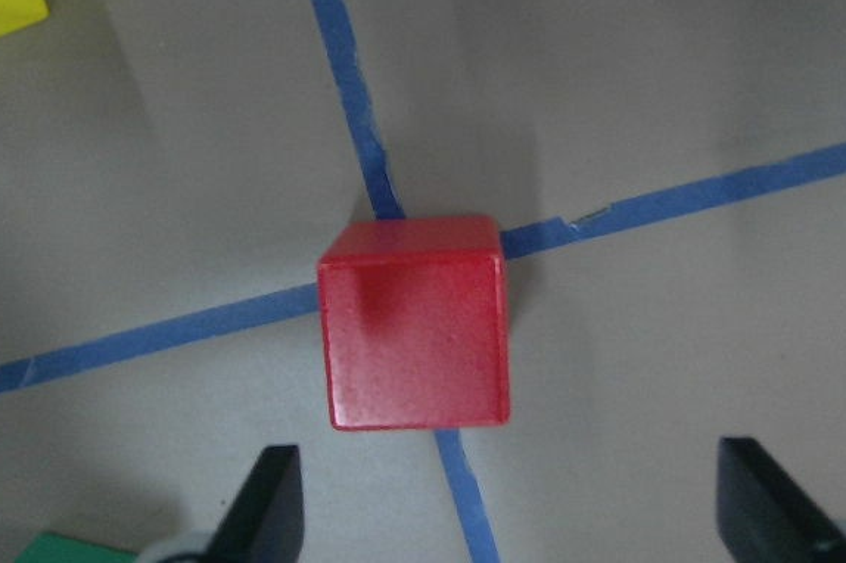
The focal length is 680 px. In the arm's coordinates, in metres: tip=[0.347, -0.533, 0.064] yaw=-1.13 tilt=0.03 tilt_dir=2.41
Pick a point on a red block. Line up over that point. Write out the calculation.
Red block: at (413, 289)
Where the gripper would land: (502, 418)
Gap right in the picture ≈ -0.022 m
Gap up in the picture ≈ 0.036 m
Picture right, in the arm's axes = (cos(yaw), sin(yaw)) = (cos(-1.13), sin(-1.13)) = (0.427, -0.904)
Picture up, in the arm's axes = (-sin(yaw), cos(yaw)) = (0.904, 0.427)
Move = gap right · picture right + gap up · picture up = -0.022 · (0.427, -0.904) + 0.036 · (0.904, 0.427) = (0.023, 0.035) m
Target = tip + move = (0.347, -0.533) + (0.023, 0.035) = (0.370, -0.498) m
Length of the move = √(0.023² + 0.035²) = 0.042 m
Lined up before moving (within 0.02 m)? 0.042 ≥ 0.02, so no
